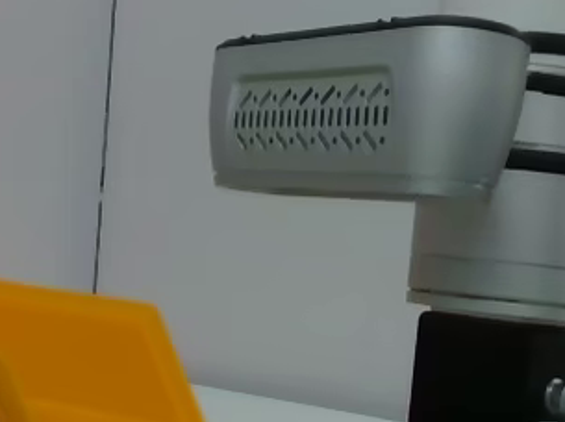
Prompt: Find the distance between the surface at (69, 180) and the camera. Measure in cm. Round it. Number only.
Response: 92

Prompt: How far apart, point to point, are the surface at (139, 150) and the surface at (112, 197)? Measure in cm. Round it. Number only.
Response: 5

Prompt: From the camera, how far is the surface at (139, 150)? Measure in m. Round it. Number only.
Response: 0.96

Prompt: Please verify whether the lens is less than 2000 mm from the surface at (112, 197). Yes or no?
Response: Yes.

